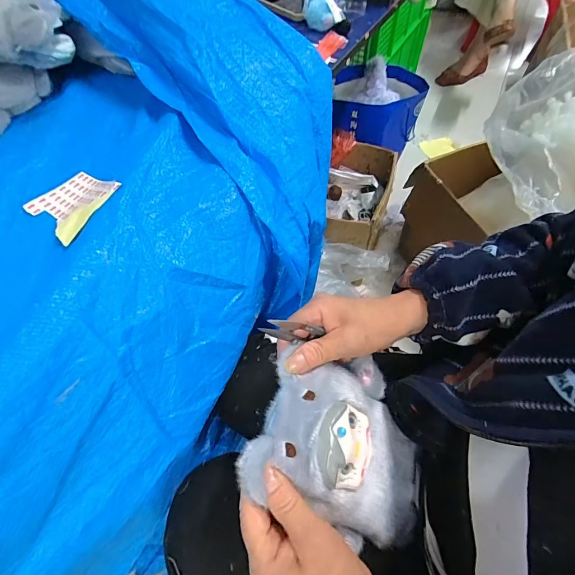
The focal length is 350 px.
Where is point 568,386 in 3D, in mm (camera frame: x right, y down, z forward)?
(159, 56, 201)

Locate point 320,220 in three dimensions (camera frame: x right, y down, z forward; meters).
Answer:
(0.046, -0.092, 0.488)

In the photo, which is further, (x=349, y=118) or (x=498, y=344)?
(x=349, y=118)

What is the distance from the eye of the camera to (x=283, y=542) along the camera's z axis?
23.4 cm

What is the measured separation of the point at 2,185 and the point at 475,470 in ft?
1.750

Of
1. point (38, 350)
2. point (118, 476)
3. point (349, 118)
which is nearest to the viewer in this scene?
point (38, 350)

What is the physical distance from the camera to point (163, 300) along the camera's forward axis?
0.335 meters

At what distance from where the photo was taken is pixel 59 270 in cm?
29.8

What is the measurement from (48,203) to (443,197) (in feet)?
2.604

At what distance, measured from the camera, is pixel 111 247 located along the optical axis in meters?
0.314

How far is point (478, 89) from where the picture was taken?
1.456m

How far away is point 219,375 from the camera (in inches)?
15.34

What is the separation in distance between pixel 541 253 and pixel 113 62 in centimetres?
58.9

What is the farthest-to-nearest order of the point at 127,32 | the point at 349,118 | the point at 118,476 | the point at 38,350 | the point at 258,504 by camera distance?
1. the point at 349,118
2. the point at 127,32
3. the point at 118,476
4. the point at 38,350
5. the point at 258,504

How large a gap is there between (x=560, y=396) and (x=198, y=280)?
0.983 feet

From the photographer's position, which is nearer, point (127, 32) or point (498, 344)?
point (498, 344)

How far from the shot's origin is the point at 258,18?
0.467 m

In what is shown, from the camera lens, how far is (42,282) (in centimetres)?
29.7

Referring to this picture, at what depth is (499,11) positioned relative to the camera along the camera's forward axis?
1241mm

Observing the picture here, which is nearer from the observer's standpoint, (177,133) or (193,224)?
(193,224)

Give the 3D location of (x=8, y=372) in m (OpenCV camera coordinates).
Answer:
(-0.205, 0.063, 0.260)

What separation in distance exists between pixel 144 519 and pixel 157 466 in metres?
0.066

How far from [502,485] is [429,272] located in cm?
16.4
